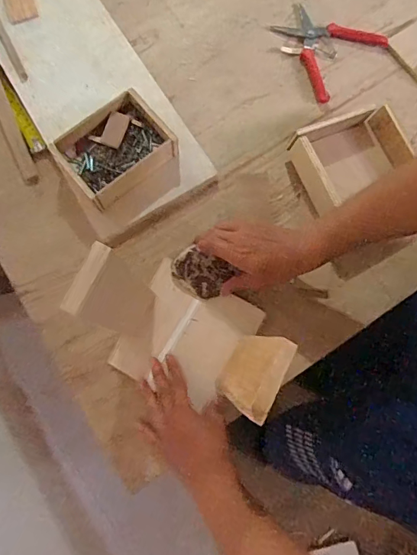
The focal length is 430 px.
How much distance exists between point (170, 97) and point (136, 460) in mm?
515

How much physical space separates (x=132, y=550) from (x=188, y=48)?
1048 mm

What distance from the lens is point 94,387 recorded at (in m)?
0.57

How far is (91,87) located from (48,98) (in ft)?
0.22

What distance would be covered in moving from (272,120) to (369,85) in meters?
0.17

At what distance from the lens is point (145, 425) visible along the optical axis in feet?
1.85

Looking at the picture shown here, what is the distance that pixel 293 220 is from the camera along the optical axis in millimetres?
617

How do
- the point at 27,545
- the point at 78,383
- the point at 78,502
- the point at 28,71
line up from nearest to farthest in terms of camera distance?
1. the point at 78,383
2. the point at 28,71
3. the point at 27,545
4. the point at 78,502

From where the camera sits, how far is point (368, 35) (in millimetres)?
671

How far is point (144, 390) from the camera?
22.31 inches

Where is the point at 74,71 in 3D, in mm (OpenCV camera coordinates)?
(-207, -320, 641)

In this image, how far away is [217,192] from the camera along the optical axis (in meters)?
0.62

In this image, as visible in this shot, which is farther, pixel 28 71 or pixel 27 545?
pixel 27 545

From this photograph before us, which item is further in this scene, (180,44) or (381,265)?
(180,44)

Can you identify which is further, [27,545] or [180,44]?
[27,545]

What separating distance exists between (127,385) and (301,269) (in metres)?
0.27

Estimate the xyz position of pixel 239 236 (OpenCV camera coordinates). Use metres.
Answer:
(0.039, -0.053, 0.540)

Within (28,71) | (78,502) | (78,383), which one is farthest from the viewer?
(78,502)

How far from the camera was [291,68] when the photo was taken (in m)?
0.67

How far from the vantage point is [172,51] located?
0.67m

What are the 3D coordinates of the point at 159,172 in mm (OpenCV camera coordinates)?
(-69, -149, 599)

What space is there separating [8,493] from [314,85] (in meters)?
0.98

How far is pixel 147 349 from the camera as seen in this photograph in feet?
1.88
